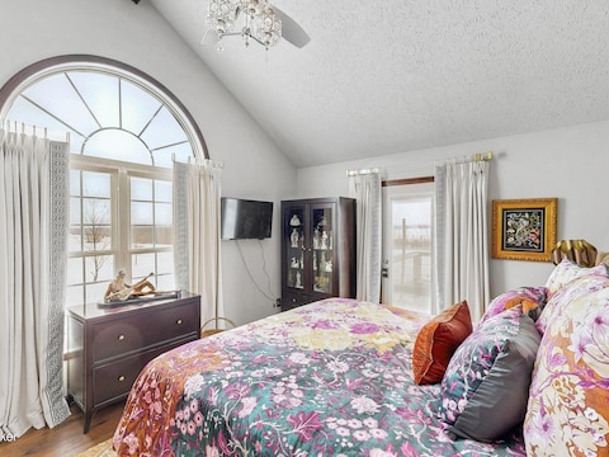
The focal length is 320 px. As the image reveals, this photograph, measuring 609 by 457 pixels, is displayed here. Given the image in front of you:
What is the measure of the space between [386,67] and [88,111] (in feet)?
8.61

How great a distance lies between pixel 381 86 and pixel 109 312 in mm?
2952

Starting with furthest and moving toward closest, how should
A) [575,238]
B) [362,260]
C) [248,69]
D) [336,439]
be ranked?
[362,260] > [248,69] > [575,238] > [336,439]

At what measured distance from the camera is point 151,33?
3055mm

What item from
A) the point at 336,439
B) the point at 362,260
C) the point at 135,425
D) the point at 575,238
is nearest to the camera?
the point at 336,439

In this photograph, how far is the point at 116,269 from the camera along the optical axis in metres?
2.92

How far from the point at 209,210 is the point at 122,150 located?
3.23ft

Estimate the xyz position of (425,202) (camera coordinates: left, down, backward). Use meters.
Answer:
(-1.36, -0.29, -3.53)

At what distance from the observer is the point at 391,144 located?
359 cm

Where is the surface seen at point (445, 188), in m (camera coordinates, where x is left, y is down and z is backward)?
(-1.47, -0.42, -3.28)

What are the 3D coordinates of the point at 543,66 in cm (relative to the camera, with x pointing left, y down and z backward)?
(-178, -121, -236)

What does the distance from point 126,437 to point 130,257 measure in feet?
5.93

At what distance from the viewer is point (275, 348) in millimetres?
1749

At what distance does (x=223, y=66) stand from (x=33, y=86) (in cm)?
168

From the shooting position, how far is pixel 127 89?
2974mm

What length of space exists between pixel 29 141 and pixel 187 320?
5.84 ft

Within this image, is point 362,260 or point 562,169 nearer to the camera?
point 562,169

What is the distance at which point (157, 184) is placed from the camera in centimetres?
320

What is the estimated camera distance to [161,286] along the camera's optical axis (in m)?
3.29

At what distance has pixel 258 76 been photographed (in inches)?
130

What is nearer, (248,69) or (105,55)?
(105,55)

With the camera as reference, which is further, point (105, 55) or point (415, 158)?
point (415, 158)

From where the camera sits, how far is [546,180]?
285 cm
